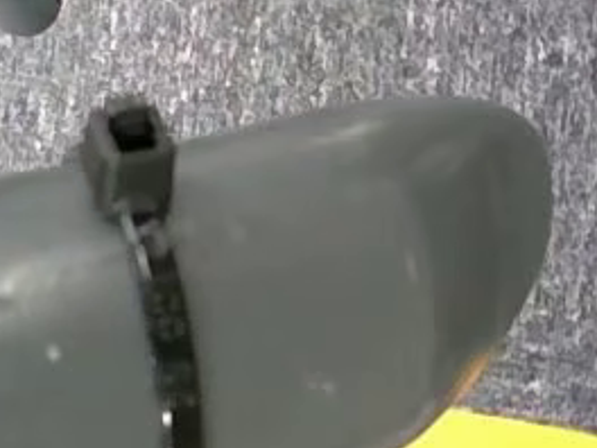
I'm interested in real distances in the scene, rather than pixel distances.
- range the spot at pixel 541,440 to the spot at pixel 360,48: 28.5 cm
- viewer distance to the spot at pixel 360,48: 69.1 cm
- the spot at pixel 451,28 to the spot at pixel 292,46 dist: 11.3 cm
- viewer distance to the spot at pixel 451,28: 67.0 cm
